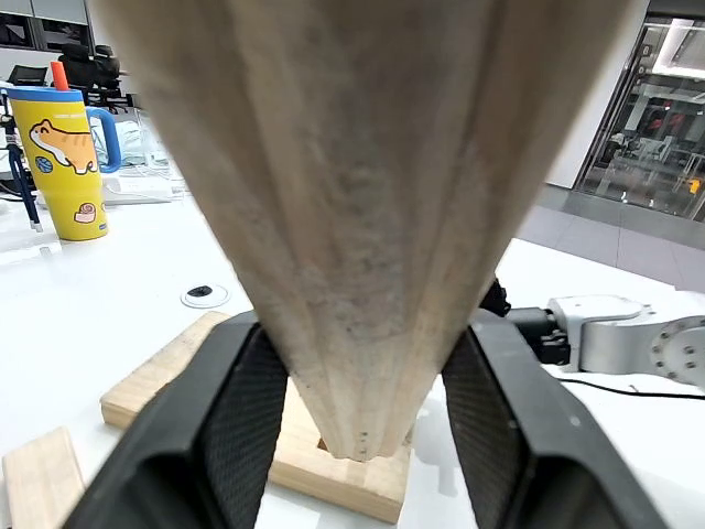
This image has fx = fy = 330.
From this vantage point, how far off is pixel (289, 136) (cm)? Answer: 4.0
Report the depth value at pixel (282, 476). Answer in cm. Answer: 23.1
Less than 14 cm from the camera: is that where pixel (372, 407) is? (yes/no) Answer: yes
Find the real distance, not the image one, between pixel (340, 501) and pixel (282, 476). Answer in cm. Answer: 4.3
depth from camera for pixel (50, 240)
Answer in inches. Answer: 19.8
